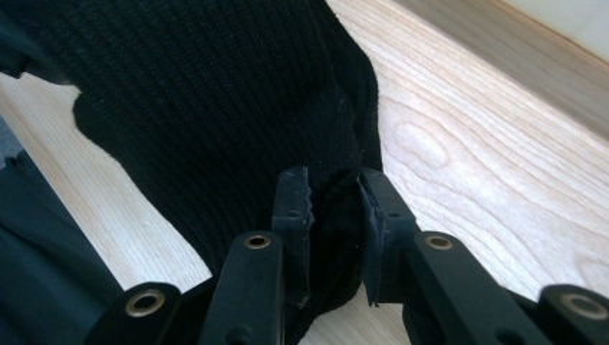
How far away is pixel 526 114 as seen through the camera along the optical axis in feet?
0.390

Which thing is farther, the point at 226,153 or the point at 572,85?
the point at 572,85

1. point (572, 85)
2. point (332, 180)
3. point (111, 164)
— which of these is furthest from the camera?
point (111, 164)

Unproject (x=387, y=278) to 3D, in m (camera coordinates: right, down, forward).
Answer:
(0.020, 0.025, 0.075)

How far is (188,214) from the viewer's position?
94 millimetres

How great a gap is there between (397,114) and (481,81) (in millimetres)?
36

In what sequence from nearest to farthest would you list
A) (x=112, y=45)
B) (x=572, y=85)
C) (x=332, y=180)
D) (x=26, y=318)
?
(x=112, y=45) < (x=332, y=180) < (x=572, y=85) < (x=26, y=318)

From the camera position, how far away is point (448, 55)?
0.424 ft

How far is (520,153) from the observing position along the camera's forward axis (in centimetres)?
11.7

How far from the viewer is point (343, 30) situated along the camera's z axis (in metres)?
0.112

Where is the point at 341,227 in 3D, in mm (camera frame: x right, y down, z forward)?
(10, 16, 87)

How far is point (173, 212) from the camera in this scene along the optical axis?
0.303ft

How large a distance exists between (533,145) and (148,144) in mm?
132

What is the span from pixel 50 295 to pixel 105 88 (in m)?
0.211

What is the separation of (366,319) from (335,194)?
53 mm

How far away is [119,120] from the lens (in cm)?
7.6

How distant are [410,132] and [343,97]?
4.1cm

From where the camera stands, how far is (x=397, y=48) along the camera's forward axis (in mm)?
134

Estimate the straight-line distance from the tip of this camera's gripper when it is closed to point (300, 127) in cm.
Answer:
2.8

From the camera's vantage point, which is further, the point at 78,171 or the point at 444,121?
the point at 78,171

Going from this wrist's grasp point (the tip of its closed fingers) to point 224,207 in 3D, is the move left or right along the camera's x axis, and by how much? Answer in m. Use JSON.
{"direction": "left", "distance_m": 0.033}

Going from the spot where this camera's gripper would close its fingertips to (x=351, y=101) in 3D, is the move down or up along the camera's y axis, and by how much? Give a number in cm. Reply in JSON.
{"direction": "up", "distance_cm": 3.0}

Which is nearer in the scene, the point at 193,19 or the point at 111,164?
the point at 193,19

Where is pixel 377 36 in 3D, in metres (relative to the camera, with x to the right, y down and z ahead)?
(0.032, -0.060, 0.137)

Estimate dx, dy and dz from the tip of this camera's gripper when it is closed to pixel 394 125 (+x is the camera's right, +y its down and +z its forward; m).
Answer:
(0.028, -0.025, 0.014)

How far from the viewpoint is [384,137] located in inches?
4.90

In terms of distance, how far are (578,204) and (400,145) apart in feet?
0.212
